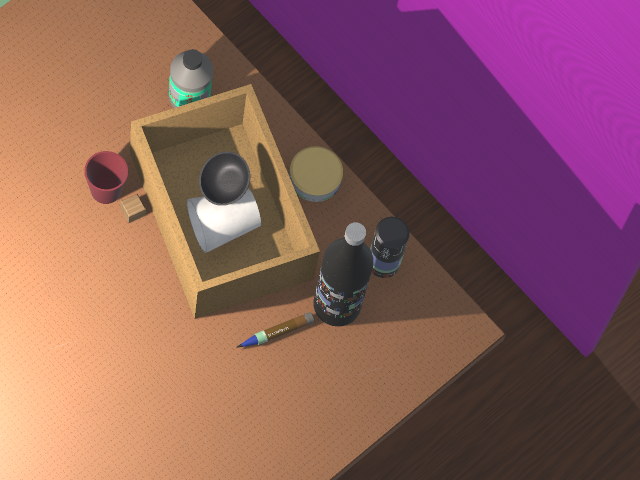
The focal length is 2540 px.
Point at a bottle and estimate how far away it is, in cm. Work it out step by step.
Pixel: (190, 78)
Endpoints: (170, 78), (211, 78)
Span in the image = 211 − 170 = 41 px
Real span ≈ 6.5 cm
Depth = focal length × real span / span in the image = 2540 × 6.5 / 41 = 402.7 cm
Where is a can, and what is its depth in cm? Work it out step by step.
Pixel: (389, 246)
Endpoints: (372, 242), (403, 251)
Span in the image = √((403 − 372)² + (251 − 242)²) = 32 px
Real span ≈ 4.9 cm
Depth = focal length × real span / span in the image = 2540 × 4.9 / 32 = 388.9 cm
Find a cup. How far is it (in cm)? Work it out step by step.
Pixel: (106, 176)
Endpoints: (96, 200), (112, 152)
Span in the image = √((112 − 96)² + (200 − 152)²) = 51 px
Real span ≈ 8.1 cm
Depth = focal length × real span / span in the image = 2540 × 8.1 / 51 = 403.4 cm
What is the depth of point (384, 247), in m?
3.907
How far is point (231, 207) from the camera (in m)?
3.956
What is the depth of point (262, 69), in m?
4.957
